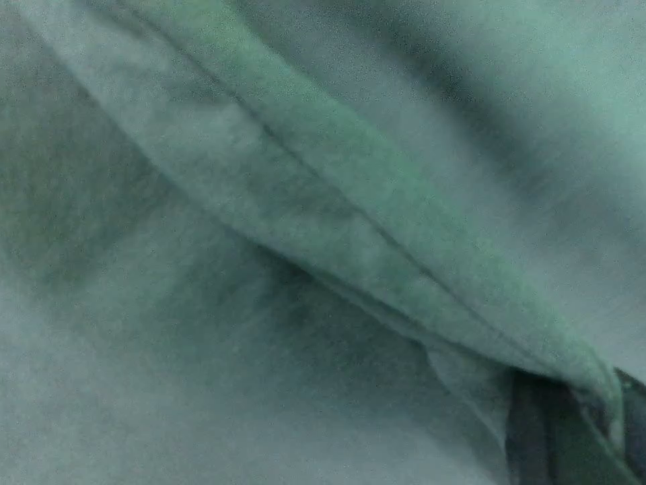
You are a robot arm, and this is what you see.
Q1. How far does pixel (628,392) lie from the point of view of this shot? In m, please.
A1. The camera is 0.093 metres from pixel (628,392).

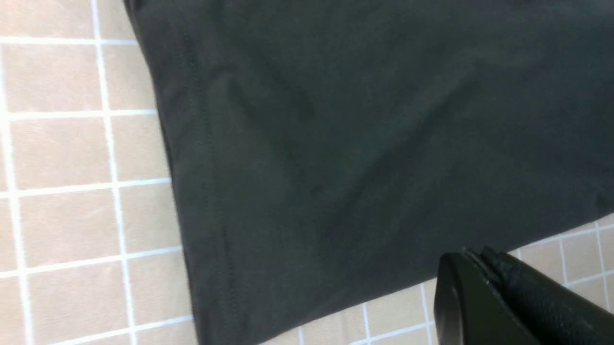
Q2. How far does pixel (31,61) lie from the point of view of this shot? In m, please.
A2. The camera is 0.238 metres from pixel (31,61).

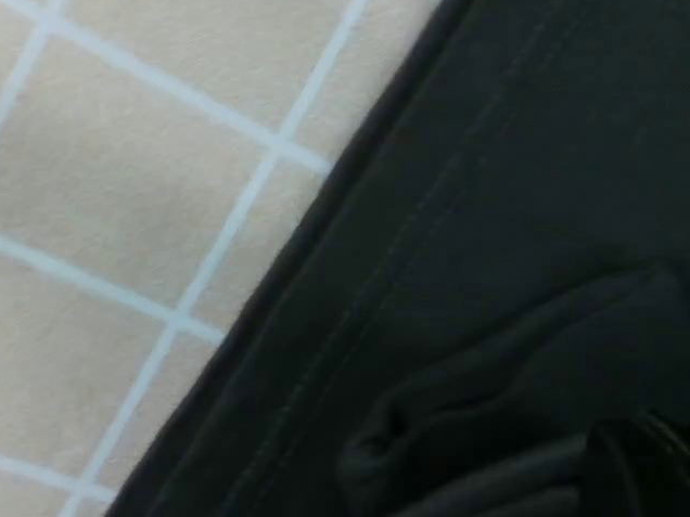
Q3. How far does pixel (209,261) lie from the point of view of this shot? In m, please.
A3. The camera is 0.195 metres from pixel (209,261).

